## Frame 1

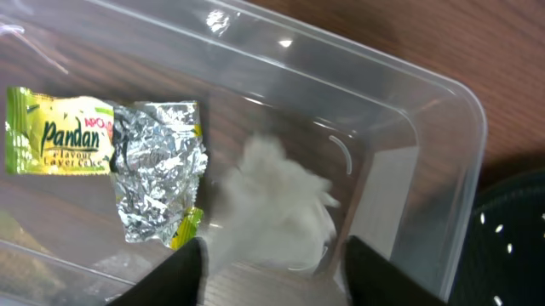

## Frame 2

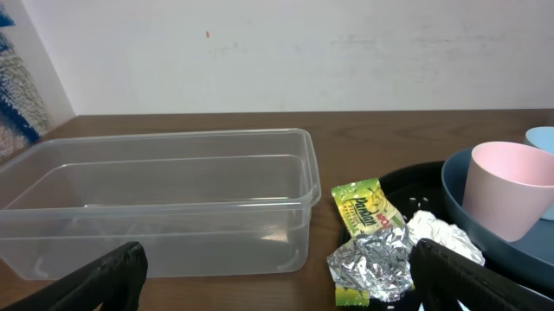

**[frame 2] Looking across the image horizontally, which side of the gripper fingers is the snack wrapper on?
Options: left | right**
right

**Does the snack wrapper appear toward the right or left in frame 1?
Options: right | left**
left

